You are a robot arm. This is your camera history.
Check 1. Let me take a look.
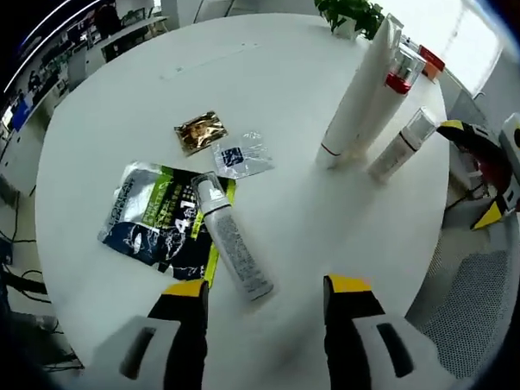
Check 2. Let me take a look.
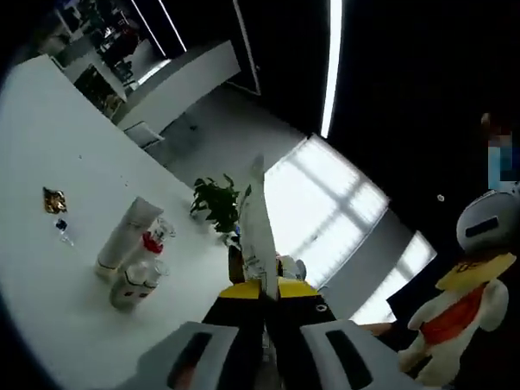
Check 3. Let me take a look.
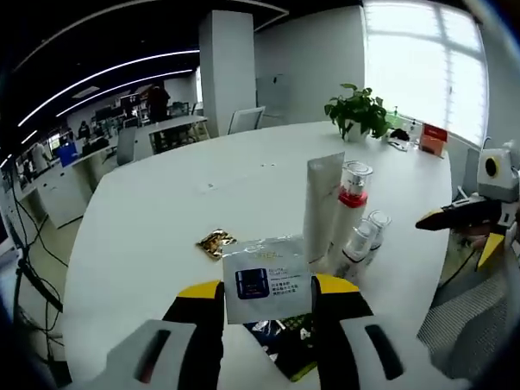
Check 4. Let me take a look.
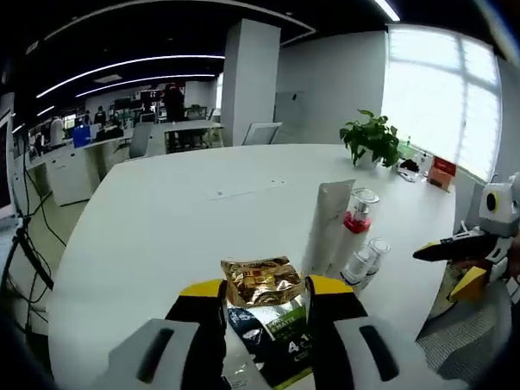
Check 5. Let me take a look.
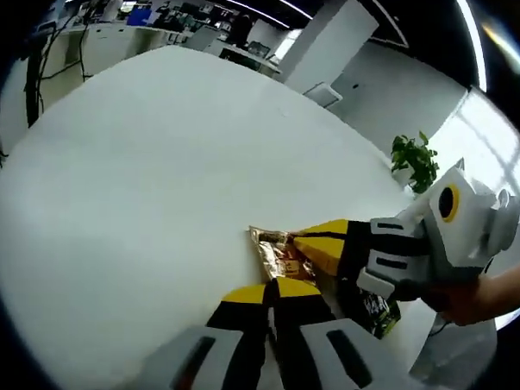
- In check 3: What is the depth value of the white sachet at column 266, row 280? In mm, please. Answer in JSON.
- {"estimate_mm": 109}
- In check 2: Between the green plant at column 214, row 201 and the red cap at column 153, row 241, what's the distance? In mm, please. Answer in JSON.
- {"estimate_mm": 774}
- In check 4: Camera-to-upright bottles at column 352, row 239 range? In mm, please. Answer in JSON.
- {"estimate_mm": 224}
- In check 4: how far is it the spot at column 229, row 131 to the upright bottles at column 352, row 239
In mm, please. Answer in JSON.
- {"estimate_mm": 2953}
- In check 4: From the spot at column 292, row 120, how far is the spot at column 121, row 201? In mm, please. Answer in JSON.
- {"estimate_mm": 3430}
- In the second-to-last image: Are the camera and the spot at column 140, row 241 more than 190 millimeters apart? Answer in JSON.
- {"estimate": true}
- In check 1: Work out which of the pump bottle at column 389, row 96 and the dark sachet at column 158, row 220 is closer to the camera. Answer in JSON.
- {"estimate": "pump bottle"}
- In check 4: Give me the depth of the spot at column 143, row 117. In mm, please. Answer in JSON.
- {"estimate_mm": 3209}
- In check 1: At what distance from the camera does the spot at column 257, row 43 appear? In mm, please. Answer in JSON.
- {"estimate_mm": 394}
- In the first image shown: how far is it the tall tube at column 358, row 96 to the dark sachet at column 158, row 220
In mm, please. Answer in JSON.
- {"estimate_mm": 226}
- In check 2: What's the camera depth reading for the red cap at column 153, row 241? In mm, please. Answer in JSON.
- {"estimate_mm": 265}
